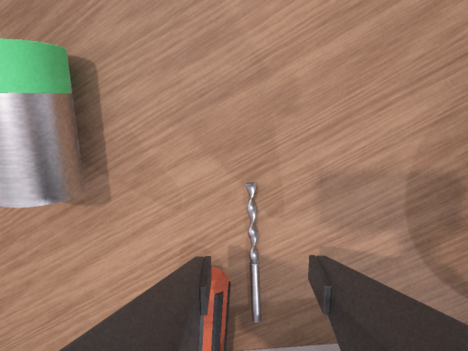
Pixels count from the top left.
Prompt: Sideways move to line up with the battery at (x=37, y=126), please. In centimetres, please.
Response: 8.4 centimetres left

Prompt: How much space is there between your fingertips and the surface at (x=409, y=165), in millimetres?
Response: 78 millimetres

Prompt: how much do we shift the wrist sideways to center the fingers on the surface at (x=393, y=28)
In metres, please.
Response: 0.053 metres right

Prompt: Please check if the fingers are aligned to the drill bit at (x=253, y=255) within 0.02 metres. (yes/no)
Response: yes

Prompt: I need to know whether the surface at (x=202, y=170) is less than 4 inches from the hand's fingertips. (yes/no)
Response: yes

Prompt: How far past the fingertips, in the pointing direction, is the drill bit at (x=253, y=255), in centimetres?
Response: 2.3 centimetres

